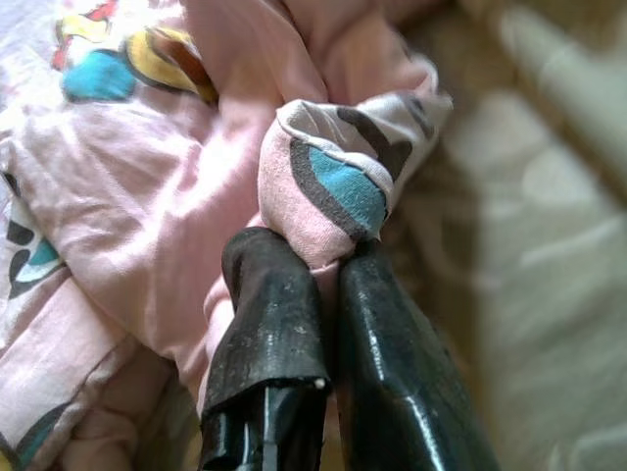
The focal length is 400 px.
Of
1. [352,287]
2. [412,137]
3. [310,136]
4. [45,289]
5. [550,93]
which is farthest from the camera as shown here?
[45,289]

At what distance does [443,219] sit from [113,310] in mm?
139

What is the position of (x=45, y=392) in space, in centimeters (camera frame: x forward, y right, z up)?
(16.9, -11.4, -6.9)

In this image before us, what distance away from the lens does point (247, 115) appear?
176mm

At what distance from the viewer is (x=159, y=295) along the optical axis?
15.1 centimetres

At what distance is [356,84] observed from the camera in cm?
16.4

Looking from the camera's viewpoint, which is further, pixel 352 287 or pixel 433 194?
pixel 433 194

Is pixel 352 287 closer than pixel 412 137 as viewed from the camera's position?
Yes

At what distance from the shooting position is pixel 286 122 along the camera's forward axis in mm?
89

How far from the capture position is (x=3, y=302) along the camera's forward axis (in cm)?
20.5

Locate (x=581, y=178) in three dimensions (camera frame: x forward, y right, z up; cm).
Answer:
(13.6, 9.6, 1.9)

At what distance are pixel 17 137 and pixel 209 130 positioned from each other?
4.07 inches

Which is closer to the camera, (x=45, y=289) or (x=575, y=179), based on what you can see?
(x=575, y=179)

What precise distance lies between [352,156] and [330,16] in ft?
0.365

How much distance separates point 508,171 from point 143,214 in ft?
0.476

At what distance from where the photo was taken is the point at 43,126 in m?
0.189

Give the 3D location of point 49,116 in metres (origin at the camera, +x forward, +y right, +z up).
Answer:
(0.190, -0.127, 0.057)

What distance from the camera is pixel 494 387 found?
0.129 metres

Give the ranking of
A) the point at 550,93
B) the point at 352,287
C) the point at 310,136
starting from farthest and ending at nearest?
the point at 550,93, the point at 310,136, the point at 352,287

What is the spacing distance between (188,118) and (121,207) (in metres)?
0.054

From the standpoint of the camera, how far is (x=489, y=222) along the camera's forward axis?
142 millimetres

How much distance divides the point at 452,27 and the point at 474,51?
19 mm

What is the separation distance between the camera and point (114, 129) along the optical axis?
7.01 inches
